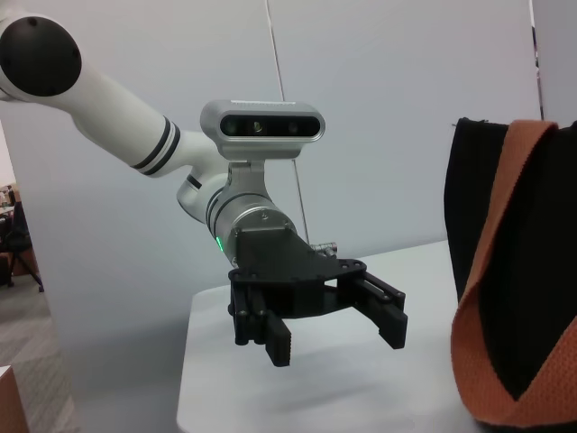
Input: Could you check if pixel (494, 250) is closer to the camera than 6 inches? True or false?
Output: False.
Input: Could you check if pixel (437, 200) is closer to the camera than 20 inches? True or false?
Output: False.
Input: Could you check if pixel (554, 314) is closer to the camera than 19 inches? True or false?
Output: True.
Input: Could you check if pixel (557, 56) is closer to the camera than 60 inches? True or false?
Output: True.
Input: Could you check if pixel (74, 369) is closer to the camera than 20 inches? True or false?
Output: False.
